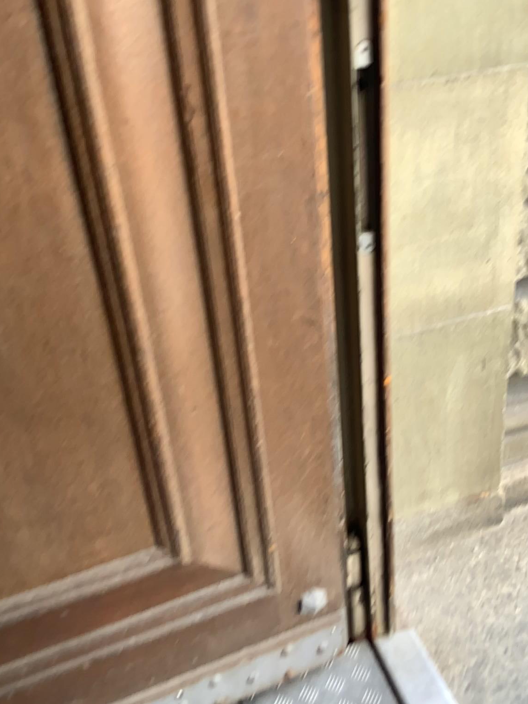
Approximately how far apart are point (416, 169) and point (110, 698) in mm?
1148

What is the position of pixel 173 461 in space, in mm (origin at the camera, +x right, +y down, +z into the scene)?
(-148, 179, 1208)

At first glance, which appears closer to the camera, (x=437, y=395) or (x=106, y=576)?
(x=106, y=576)

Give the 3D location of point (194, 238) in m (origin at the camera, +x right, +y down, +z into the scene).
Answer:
(-0.10, -0.17, 1.08)

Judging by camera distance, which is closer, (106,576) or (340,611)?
(106,576)

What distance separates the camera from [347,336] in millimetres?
1322

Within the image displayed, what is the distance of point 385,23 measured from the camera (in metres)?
1.03

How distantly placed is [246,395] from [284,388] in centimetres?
7

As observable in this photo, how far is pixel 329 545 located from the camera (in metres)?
1.45

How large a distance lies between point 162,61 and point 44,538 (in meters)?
0.75

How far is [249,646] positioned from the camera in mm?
1478

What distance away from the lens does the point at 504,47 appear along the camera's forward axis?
134 cm

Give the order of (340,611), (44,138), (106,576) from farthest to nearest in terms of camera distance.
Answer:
(340,611)
(106,576)
(44,138)

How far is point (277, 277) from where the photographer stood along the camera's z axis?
1.15 metres

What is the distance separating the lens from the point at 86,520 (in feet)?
3.98

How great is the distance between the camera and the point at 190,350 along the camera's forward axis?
3.77 feet

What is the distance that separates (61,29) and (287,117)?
329mm

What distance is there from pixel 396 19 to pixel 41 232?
70 centimetres

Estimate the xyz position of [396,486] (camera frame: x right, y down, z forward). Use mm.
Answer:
(311, 315, 1734)

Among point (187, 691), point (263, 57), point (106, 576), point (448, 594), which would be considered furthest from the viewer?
point (448, 594)

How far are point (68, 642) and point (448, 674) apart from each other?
0.79 meters

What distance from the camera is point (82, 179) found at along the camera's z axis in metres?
0.96

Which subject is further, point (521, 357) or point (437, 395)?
point (521, 357)
